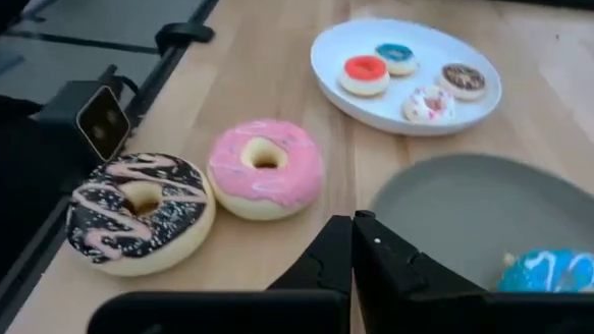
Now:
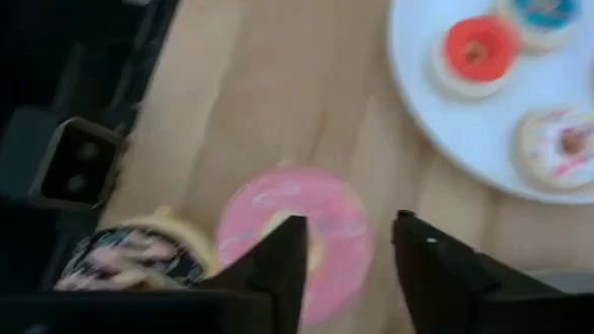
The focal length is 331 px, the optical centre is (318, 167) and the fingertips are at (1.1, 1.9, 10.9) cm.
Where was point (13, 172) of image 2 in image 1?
[65, 107]
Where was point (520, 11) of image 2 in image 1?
[383, 56]
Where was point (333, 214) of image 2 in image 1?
[291, 135]
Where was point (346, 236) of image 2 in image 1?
[302, 145]
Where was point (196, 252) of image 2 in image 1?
[191, 164]
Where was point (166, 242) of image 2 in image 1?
[167, 158]
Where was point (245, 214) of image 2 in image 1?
[230, 139]
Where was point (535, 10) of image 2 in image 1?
[391, 55]
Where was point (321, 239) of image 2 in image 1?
[285, 148]
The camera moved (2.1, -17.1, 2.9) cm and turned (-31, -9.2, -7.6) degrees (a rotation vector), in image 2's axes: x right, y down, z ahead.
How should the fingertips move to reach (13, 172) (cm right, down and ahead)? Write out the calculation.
Match in image 1: (65, 107)
Lens distortion: small
Corrected for the turn = (65, 107) rotated by (31, 9.2, 7.6) degrees = (103, -142)
Disparity in y = -142 − 172 = -314 px
Pixels from centre = -142 − 167 = -309 px
Depth = (focal length × move down − pixels from centre × move ahead) ÷ disparity = (331 × (-17.1) − (-309) × 2.9) ÷ (-314) = (-5660.1 − (-896.1)) ÷ (-314) = -4764 ÷ (-314) = 15.2 cm
Right of the camera ≈ -14.2 cm
Down from the camera ≈ 0.3 cm
Offset = (right, down, depth) − fingertips = (-14.2, 0.3, 15.2) − (1.1, 1.9, 10.9) = (-15.3, -1.6, 4.3) cm
Between the fingers? no
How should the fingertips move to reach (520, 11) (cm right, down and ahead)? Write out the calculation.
Match in image 1: (383, 56)
Lens distortion: small
Corrected for the turn = (383, 56) rotated by (31, 9.2, 7.6) degrees = (526, -218)
Disparity in y = -218 − 11 = -229 px
Pixels from centre = -218 − 167 = -385 px
Depth = (focal length × move down − pixels from centre × move ahead) ÷ disparity = (331 × (-17.1) − (-385) × 2.9) ÷ (-229) = (-5660.1 − (-1116.5)) ÷ (-229) = -4543.6 ÷ (-229) = 19.8 cm
Right of the camera = (x − centre x) × depth ÷ focal length = (520 − 318) × 19.8 ÷ 331 = 12.1 cm
Down from the camera = (y − centre y) × depth ÷ focal length = (11 − 167) × 19.8 ÷ 331 = -9.3 cm
Offset = (right, down, depth) − fingertips = (12.1, -9.3, 19.8) − (1.1, 1.9, 10.9) = (11.0, -11.2, 8.9) cm
Between the fingers? no
